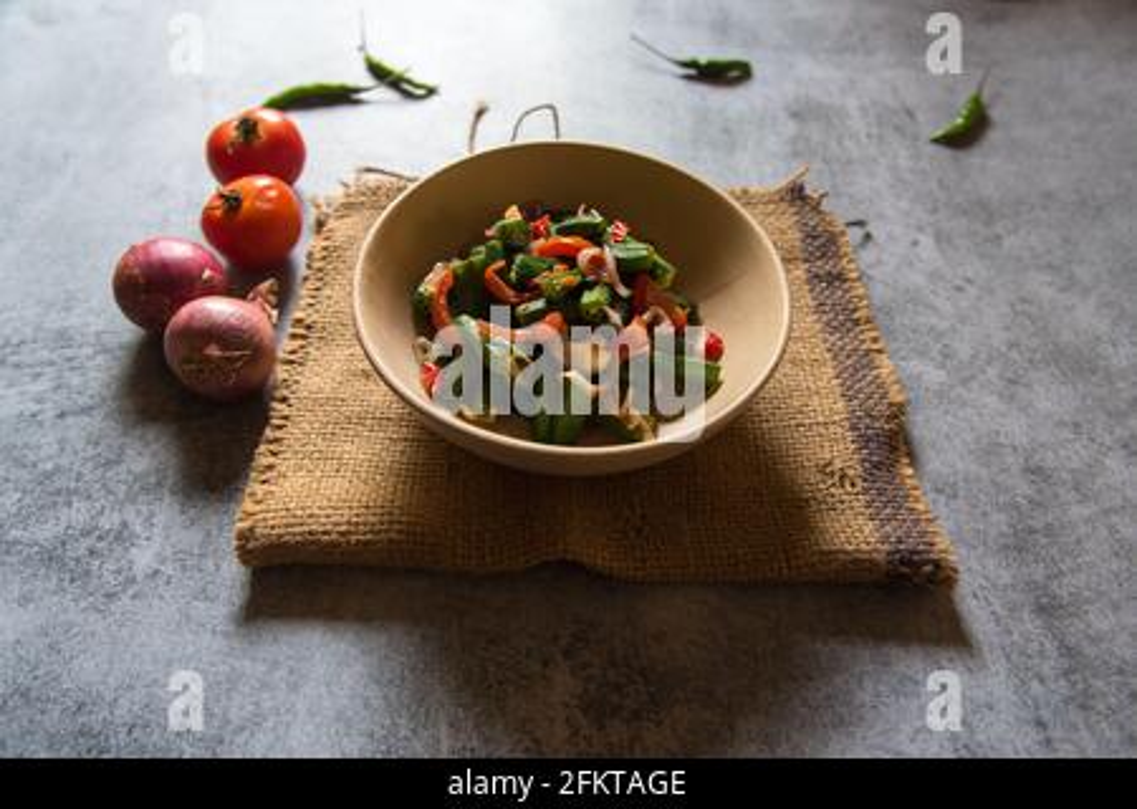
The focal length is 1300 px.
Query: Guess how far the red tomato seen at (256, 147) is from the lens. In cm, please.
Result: Estimated at 66.3 cm.
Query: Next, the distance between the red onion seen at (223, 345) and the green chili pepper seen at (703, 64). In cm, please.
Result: Looks like 37.2 cm.
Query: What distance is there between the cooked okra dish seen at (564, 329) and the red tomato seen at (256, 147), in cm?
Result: Roughly 21.3 cm in a straight line.
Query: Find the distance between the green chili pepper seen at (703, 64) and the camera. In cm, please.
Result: Depth: 79.3 cm.
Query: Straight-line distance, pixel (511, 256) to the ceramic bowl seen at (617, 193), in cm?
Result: It comes to 6.4 cm.
